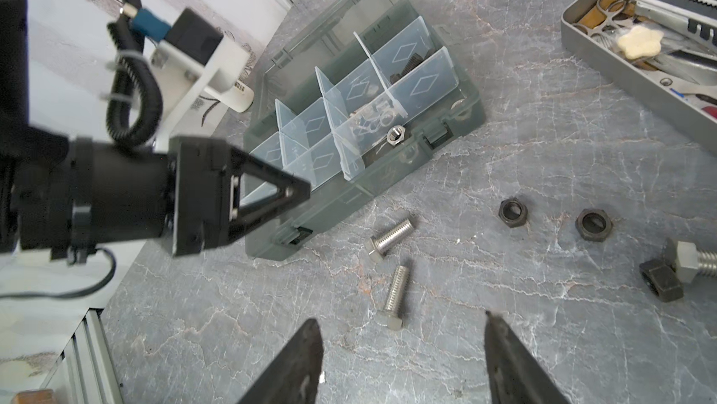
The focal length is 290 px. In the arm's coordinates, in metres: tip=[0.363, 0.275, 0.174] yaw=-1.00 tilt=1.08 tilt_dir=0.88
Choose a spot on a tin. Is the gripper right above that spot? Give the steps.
Tin: pixel (636, 72)
Where the gripper would land: (501, 343)
Gap right in the image ≈ 0.137 m
Gap up in the image ≈ 0.169 m
Image right, in the arm's axes = (cos(yaw), sin(yaw)) = (cos(-1.00), sin(-1.00)) = (0.540, -0.841)
Image up, in the arm's axes = (-sin(yaw), cos(yaw)) = (0.841, 0.540)
Move = gap right * image right + gap up * image up = 0.137 * (0.540, -0.841) + 0.169 * (0.841, 0.540) = (0.216, -0.024) m
New position = tip + move = (0.363, 0.275) + (0.216, -0.024) = (0.579, 0.251) m
Distance to move = sqrt(0.216^2 + (-0.024)^2) = 0.217 m
Lined up (within 0.02 m)? 0.217 >= 0.02, so no
